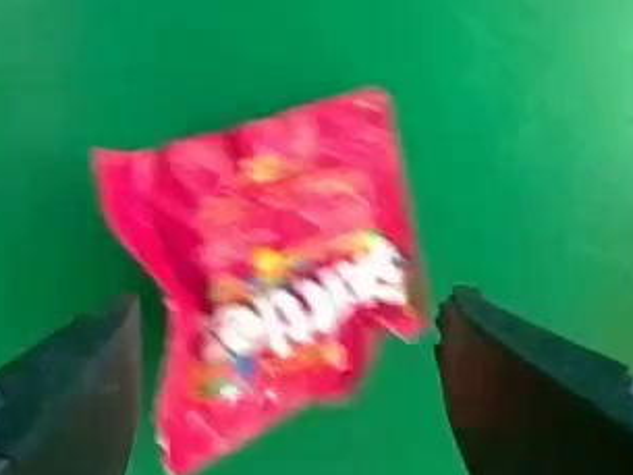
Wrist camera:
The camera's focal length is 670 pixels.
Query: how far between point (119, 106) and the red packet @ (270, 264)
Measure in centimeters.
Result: About 5.1cm.
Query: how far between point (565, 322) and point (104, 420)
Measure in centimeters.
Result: About 14.7cm.
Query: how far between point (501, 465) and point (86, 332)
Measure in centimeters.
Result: About 5.5cm.
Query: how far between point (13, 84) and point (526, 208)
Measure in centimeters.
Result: About 13.6cm.
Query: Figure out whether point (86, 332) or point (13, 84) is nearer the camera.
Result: Point (86, 332), it seems.
